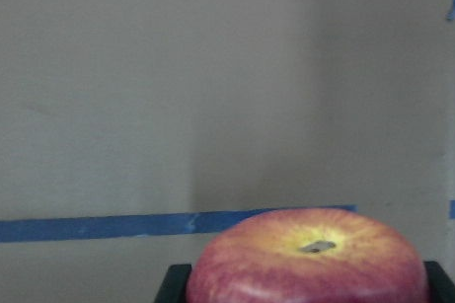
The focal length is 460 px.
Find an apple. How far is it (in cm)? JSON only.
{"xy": [297, 279], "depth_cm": 12.6}
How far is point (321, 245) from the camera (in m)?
0.14
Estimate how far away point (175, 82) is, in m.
0.22
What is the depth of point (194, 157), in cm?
21.7
